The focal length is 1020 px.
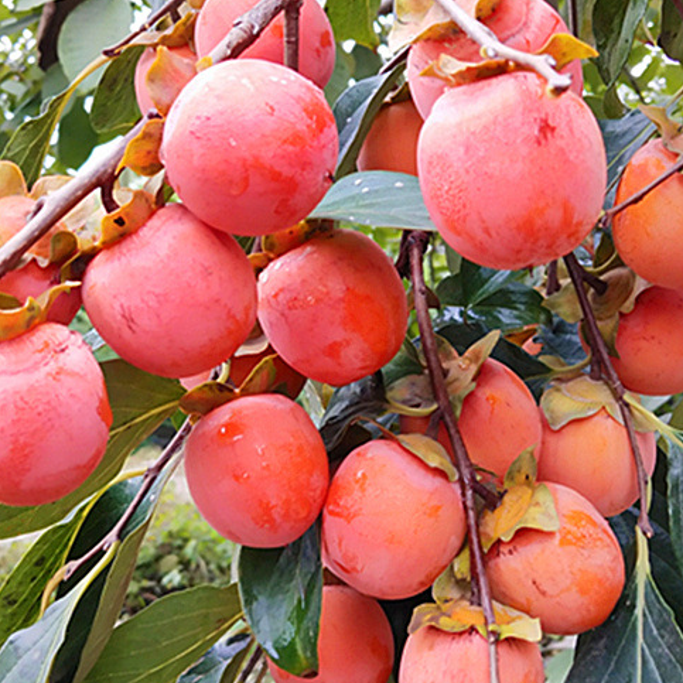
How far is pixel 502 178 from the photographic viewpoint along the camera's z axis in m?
0.33

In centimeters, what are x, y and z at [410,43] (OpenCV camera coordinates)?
(3, -11, 37)

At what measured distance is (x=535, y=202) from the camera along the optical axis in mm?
333

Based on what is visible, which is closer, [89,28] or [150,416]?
[150,416]

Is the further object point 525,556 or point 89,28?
point 89,28

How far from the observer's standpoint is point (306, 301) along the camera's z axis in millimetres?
447

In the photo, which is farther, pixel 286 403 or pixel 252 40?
pixel 286 403

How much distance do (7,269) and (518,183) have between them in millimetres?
172

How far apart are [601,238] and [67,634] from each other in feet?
1.23

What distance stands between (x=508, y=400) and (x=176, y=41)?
24 cm

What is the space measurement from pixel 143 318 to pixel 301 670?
0.18m

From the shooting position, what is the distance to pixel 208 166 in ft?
1.14

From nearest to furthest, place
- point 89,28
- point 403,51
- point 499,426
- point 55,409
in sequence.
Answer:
1. point 55,409
2. point 403,51
3. point 499,426
4. point 89,28

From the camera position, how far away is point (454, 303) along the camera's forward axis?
2.37ft

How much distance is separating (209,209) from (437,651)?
0.22m

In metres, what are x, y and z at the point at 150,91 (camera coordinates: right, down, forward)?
(-0.08, -0.10, 0.41)

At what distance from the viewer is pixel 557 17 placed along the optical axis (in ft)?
1.33

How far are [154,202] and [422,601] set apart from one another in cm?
28

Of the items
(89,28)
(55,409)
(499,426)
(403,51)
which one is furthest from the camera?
(89,28)

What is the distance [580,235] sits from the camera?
1.16 feet

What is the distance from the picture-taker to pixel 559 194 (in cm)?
33

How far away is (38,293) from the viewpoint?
38 centimetres

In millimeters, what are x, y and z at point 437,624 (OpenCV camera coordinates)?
(42, 123, 447)
